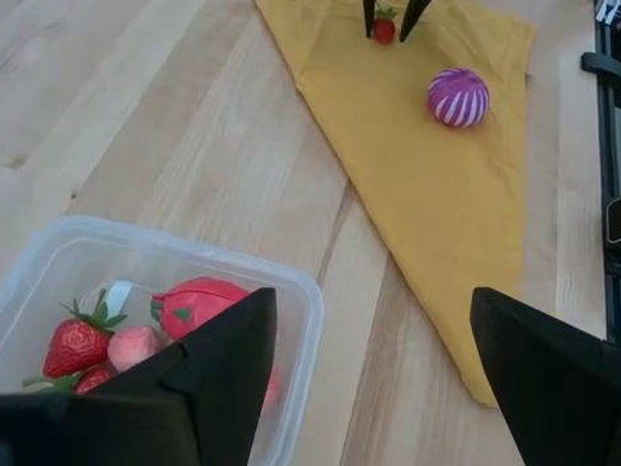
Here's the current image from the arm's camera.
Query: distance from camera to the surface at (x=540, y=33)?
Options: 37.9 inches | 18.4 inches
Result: 18.4 inches
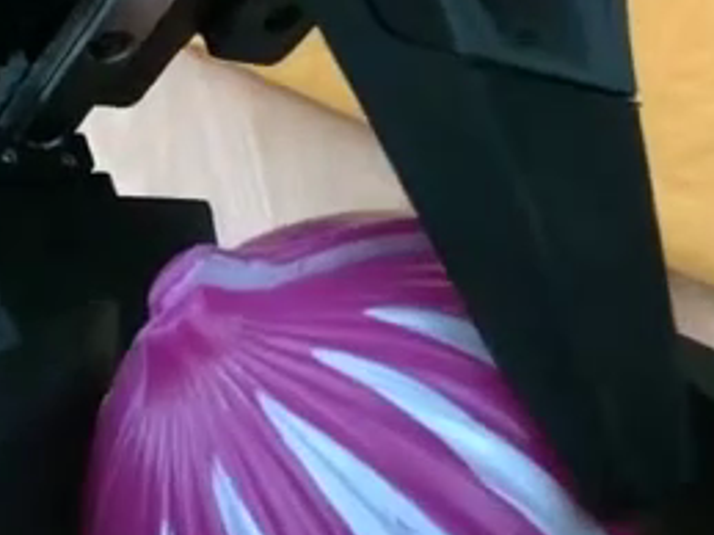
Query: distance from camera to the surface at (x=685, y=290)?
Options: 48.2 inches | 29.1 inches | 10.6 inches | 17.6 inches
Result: 10.6 inches
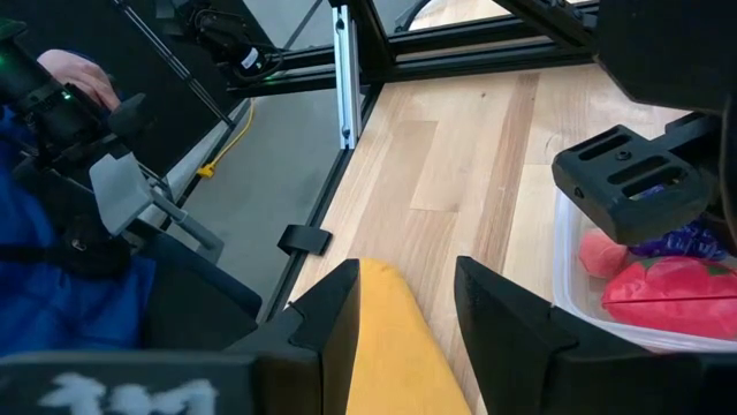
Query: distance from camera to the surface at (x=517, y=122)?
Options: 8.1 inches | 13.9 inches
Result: 13.9 inches
